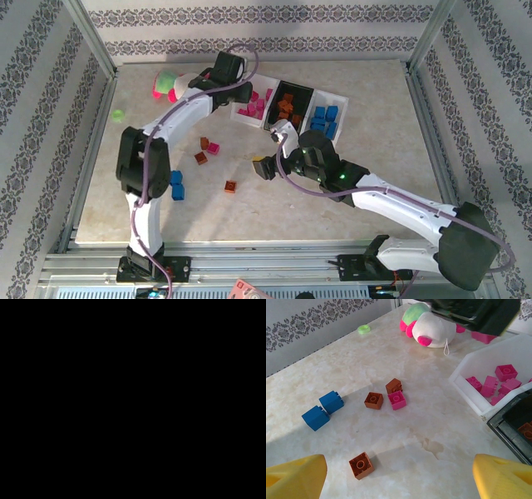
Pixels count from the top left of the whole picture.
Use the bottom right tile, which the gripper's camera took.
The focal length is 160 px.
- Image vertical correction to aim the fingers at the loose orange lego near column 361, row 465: down
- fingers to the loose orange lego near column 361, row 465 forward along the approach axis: 13.6 centimeters
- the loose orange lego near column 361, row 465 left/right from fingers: 6.6 centimeters left
